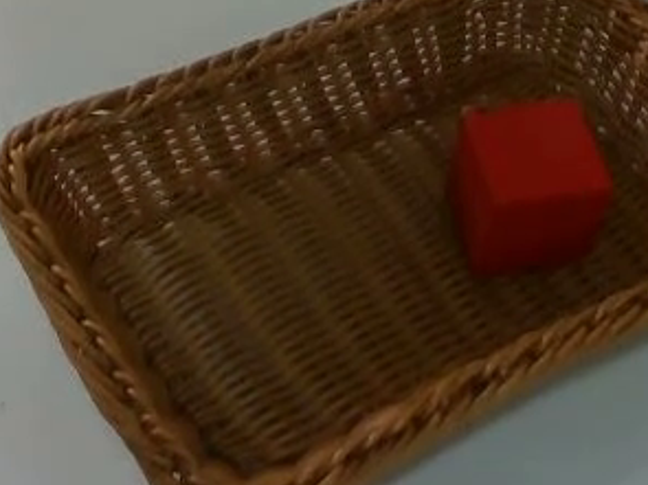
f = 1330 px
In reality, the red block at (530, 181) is 69 mm wide.
